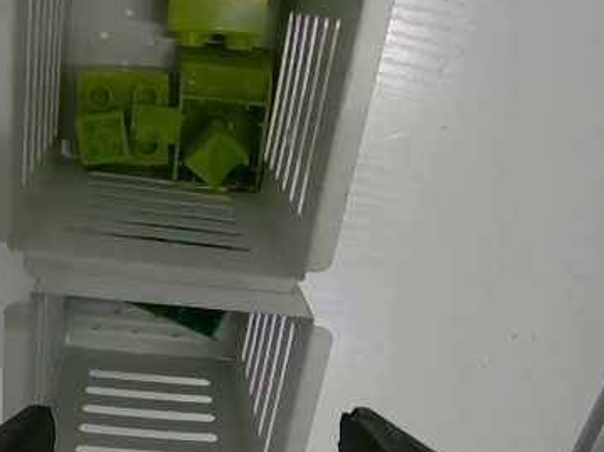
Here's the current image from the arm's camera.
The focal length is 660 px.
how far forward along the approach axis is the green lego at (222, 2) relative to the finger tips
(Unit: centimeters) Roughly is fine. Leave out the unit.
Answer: 13
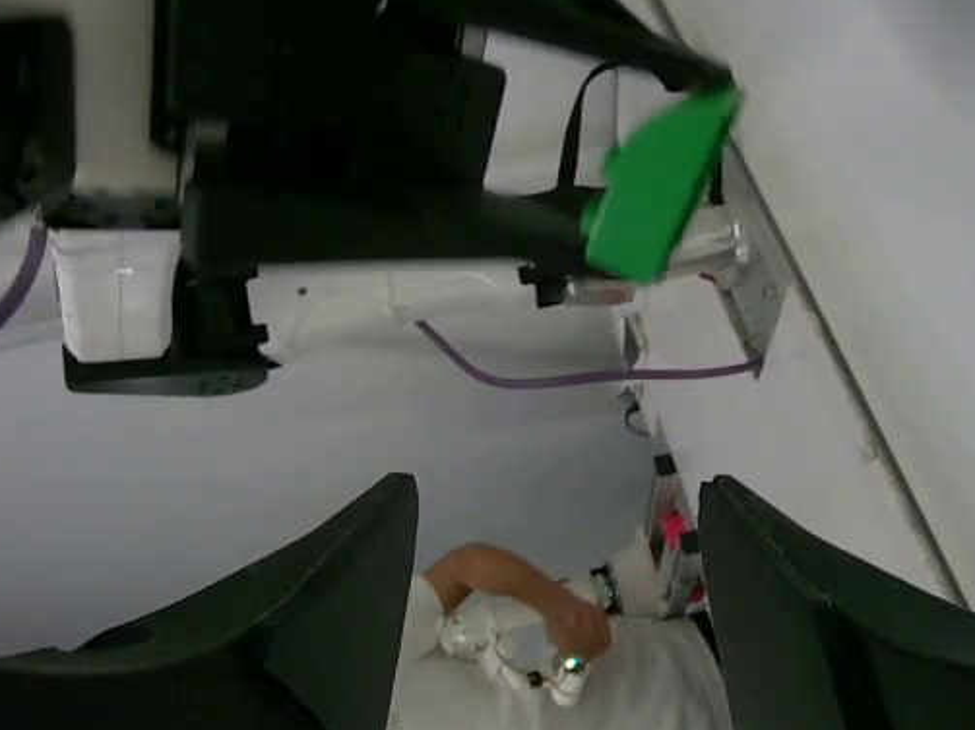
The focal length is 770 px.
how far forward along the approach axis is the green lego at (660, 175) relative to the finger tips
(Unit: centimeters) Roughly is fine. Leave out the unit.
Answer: 8
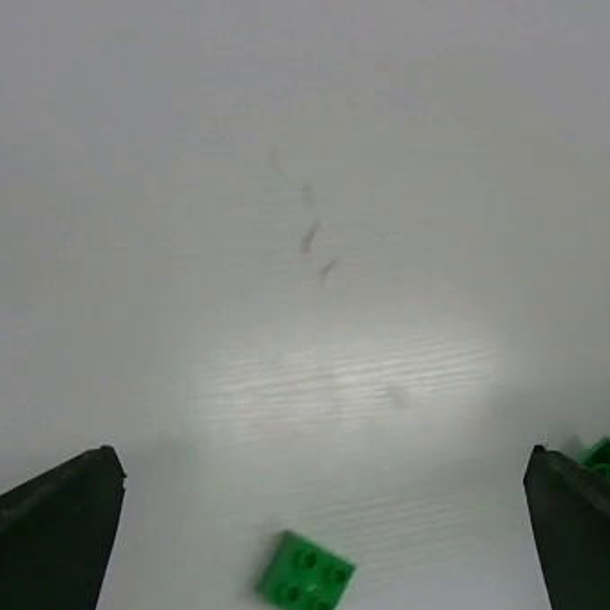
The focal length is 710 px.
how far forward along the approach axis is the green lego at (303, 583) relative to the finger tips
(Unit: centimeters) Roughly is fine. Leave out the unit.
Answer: 5
